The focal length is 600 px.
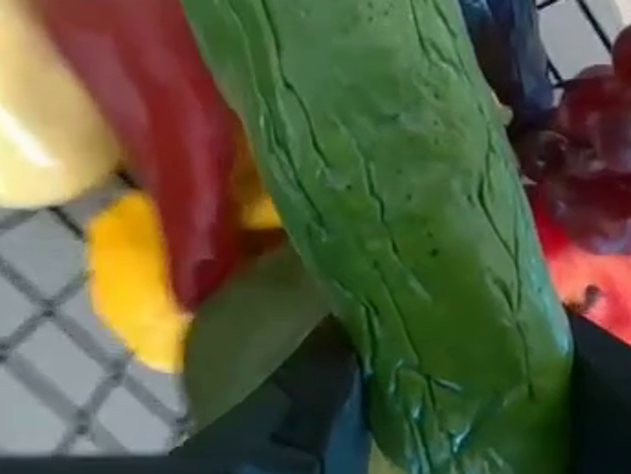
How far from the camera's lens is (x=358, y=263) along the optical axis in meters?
0.081

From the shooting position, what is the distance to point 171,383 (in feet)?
0.765

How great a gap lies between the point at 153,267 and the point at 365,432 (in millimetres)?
108

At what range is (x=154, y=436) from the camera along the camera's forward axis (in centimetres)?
23.5

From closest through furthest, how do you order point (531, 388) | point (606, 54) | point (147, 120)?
point (531, 388) < point (147, 120) < point (606, 54)

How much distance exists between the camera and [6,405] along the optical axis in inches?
8.92

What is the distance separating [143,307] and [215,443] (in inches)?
5.06

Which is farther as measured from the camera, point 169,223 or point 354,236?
point 169,223

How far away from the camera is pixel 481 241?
7.7 centimetres

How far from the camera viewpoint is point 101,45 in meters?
0.143

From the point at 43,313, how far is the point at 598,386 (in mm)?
203

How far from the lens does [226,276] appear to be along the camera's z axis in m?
0.157

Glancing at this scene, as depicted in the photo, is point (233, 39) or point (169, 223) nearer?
point (233, 39)

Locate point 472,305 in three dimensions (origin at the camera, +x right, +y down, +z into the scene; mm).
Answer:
(21, 9, 77)

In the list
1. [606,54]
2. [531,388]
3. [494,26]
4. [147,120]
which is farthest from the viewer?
[606,54]

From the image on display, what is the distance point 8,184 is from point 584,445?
0.521ft

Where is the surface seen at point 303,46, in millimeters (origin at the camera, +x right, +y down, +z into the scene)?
(-1, -26, 81)

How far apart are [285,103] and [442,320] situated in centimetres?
3.6

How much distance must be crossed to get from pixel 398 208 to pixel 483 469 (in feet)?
0.121

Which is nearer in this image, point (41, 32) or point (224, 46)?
point (224, 46)

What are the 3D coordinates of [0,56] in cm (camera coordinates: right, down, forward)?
(-7.3, -4.2, 14.8)

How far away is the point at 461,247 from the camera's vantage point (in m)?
0.078

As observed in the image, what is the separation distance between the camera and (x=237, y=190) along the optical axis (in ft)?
0.509
